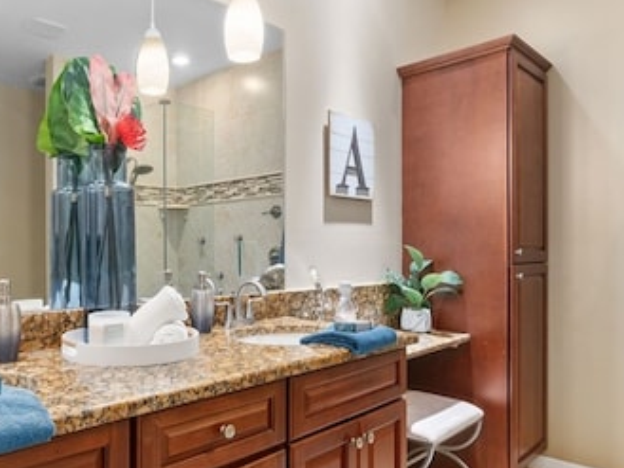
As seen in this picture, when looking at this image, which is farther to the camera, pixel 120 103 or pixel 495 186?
pixel 495 186

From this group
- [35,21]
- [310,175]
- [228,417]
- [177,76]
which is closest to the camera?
[228,417]

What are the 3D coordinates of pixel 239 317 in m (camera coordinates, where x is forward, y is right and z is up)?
(1.90, -0.28, -0.31)

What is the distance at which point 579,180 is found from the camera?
9.62ft

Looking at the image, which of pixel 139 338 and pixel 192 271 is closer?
pixel 139 338

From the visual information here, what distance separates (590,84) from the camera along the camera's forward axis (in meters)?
2.92

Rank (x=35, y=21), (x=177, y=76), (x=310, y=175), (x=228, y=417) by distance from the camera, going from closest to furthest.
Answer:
(x=228, y=417)
(x=35, y=21)
(x=177, y=76)
(x=310, y=175)

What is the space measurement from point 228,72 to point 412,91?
4.18 feet

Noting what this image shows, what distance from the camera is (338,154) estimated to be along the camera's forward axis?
2.46 metres

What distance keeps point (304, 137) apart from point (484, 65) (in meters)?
1.00

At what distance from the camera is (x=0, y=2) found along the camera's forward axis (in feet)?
4.36

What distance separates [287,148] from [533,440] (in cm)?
197

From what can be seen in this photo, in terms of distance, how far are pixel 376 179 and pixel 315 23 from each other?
0.83 meters

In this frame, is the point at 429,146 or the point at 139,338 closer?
the point at 139,338

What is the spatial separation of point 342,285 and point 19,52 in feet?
4.98

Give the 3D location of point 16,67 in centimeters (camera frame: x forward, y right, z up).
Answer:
(135, -84, 47)

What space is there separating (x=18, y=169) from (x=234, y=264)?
0.88m

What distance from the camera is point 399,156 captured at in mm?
2955

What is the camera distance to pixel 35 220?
54.1 inches

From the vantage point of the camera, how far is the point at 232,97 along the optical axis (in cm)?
200

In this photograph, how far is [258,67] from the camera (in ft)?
6.87

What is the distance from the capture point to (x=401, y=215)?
116 inches

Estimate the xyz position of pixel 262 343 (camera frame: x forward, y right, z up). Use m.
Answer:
(1.62, -0.17, -0.35)
